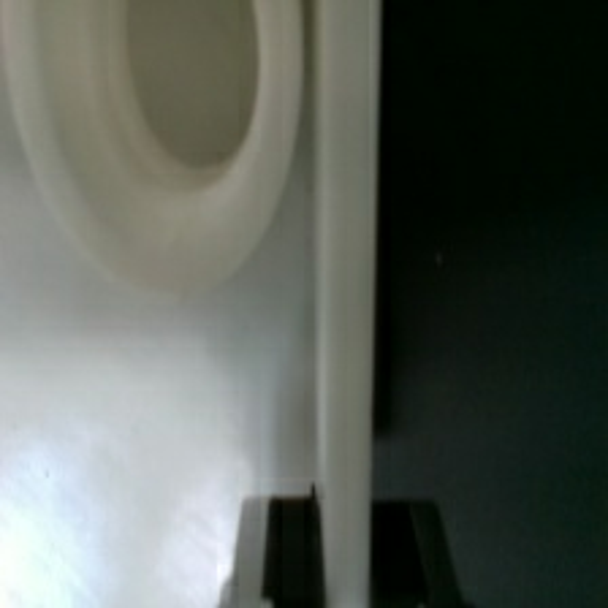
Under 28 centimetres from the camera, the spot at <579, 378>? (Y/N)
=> Y
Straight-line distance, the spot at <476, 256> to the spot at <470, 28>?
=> Looks like 3.1 centimetres.
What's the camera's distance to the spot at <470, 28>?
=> 9.9 centimetres.
